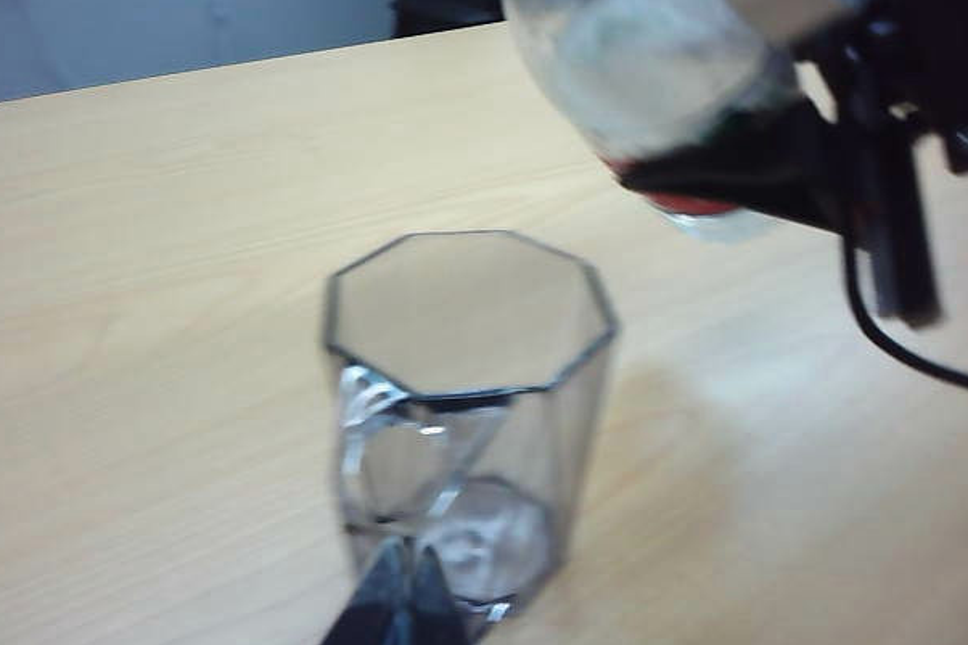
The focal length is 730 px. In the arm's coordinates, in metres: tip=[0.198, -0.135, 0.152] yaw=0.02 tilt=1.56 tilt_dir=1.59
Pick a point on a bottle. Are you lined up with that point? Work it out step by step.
Bottle: at (631, 37)
Where the gripper would land, going straight down: below the picture
Gap right in the picture ≈ 0.049 m
Gap up in the picture ≈ 0.142 m
Picture right, in the arm's axes = (cos(yaw), sin(yaw)) = (cos(0.02), sin(0.02)) = (1.000, 0.020)
Picture up, in the arm's axes = (-sin(yaw), cos(yaw)) = (-0.020, 1.000)
Move = gap right × picture right + gap up × picture up = 0.049 × (1.000, 0.020) + 0.142 × (-0.020, 1.000) = (0.046, 0.143) m
Goal = tip + move = (0.198, -0.135) + (0.046, 0.143) = (0.244, 0.008) m
Length of the move = √(0.046² + 0.143²) = 0.150 m
Lined up (within 0.02 m)? 0.150 ≥ 0.02, so no
